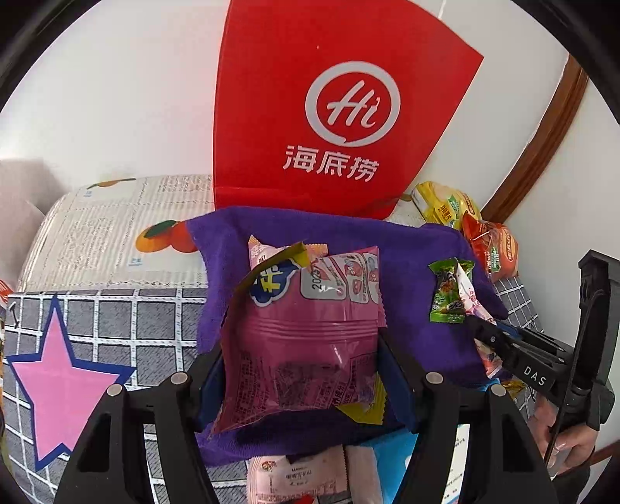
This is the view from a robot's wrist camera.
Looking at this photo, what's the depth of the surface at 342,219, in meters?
0.252 m
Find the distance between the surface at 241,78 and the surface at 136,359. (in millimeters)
233 mm
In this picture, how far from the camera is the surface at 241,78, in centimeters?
12.9 cm
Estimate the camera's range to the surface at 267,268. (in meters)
0.098 m
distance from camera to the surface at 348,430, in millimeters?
137 mm
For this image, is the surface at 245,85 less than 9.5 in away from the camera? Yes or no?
yes
